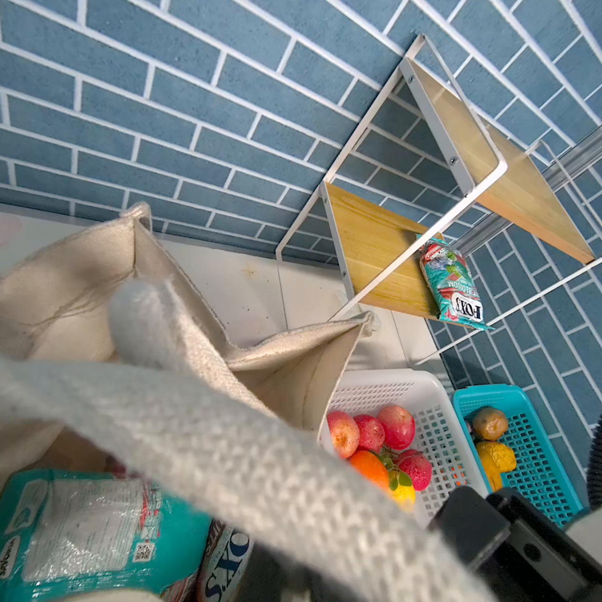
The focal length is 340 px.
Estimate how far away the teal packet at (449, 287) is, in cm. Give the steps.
Physical size ≈ 13.9 cm
Edges: (430, 239), (465, 325)
Apparent size = √((465 - 430)² + (325 - 239)²) = 93 px
Distance = focal length · physical size / apparent size = 340 · 13.9 / 93 = 50.8 cm
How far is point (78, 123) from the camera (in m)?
0.37
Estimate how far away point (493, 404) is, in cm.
69.3
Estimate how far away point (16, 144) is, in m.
0.38
